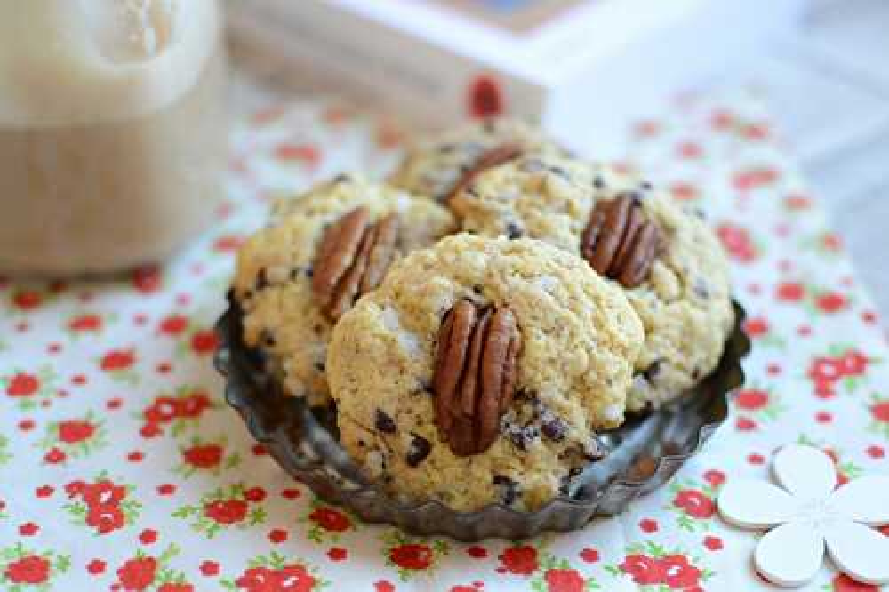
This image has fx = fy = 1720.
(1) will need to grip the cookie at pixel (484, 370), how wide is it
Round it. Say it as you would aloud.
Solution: six centimetres
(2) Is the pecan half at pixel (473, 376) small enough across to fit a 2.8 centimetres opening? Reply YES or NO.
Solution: YES
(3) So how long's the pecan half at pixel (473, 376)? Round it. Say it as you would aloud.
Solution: three centimetres
